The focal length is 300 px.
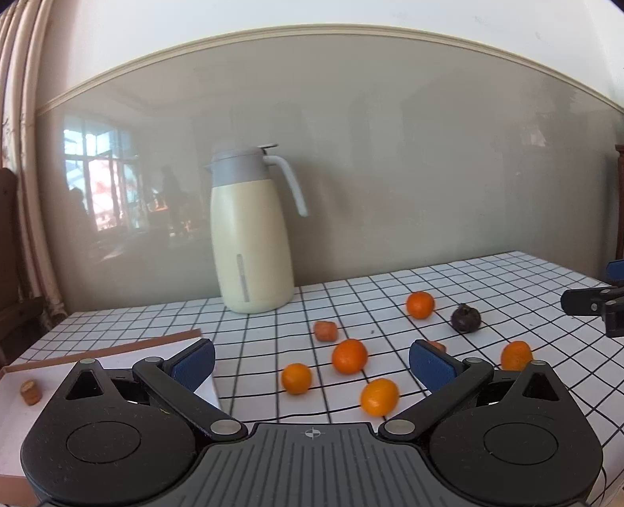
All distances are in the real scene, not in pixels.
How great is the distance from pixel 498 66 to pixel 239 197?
78.3 cm

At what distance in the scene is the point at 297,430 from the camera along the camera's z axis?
58mm

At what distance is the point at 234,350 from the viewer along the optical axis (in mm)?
383

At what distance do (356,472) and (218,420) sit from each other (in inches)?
1.39

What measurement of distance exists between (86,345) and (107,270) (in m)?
0.248

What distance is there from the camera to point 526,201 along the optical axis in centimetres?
66.8

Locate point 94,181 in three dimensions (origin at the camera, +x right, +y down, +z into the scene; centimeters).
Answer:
(-51.2, -17.8, 55.1)

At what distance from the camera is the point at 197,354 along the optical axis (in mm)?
114

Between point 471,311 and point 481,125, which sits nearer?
point 471,311

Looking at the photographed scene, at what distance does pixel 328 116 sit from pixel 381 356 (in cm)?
48.4

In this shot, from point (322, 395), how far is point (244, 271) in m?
0.256

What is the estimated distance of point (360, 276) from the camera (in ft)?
2.151

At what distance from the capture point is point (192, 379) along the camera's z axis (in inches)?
4.20

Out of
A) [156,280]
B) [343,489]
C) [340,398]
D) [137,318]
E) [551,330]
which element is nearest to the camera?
[343,489]

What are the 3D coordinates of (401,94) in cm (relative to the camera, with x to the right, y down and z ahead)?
(20.1, -36.3, 58.5)

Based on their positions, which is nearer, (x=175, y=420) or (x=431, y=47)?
(x=175, y=420)

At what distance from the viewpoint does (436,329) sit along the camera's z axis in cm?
37.3

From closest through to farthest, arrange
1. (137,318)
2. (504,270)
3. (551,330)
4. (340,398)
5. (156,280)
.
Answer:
(340,398)
(551,330)
(137,318)
(504,270)
(156,280)

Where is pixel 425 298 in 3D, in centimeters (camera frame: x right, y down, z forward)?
(16.3, 6.3, 40.0)

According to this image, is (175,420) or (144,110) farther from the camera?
(144,110)

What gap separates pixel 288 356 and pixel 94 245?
0.564 metres

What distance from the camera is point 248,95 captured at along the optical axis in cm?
55.7

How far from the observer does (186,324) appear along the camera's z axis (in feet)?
1.555
